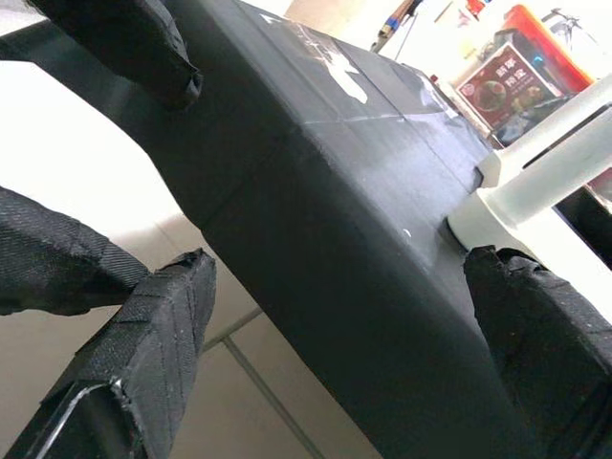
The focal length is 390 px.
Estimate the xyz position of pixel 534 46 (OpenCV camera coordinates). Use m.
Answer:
(0.652, -0.510, 1.112)

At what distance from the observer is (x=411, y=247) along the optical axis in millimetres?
254

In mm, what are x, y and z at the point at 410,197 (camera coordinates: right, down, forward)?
(83, -22, 309)

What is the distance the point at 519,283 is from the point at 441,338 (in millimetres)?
179

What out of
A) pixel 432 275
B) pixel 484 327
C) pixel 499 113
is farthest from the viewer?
pixel 499 113

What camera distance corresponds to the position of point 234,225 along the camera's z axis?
0.280m

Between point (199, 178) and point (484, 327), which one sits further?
point (199, 178)

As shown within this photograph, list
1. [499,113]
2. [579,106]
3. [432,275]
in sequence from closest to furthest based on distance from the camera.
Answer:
[432,275] → [579,106] → [499,113]

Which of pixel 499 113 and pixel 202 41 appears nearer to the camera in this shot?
pixel 202 41

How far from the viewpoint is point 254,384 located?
3.138 feet

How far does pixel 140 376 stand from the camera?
6.1cm

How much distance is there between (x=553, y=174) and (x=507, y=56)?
3.482 feet

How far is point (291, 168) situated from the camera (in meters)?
0.258

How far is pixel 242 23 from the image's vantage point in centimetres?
30.1

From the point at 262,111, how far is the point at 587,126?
0.230 metres

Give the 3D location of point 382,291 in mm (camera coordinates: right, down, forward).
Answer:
(49, 43, 251)

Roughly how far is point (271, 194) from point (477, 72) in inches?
46.30

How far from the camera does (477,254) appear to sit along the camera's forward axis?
0.098 m

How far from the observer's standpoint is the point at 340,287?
260 millimetres

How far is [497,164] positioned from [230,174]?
0.473m

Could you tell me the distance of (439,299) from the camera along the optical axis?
0.244 meters

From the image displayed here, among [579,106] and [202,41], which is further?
[579,106]

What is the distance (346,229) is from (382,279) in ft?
0.129
